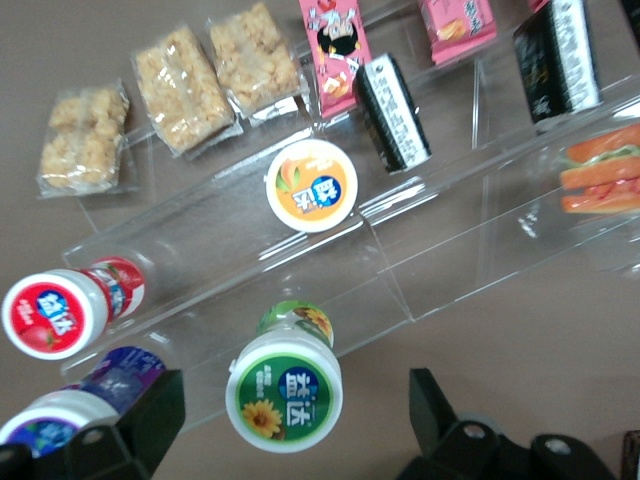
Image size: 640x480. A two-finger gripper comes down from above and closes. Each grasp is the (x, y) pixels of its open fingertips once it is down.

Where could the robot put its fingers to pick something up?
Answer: [[268, 222], [357, 150]]

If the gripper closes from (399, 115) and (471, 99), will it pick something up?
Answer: No

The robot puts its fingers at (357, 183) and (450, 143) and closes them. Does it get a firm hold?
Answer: No

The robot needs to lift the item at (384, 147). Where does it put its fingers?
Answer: [[353, 136], [420, 108]]

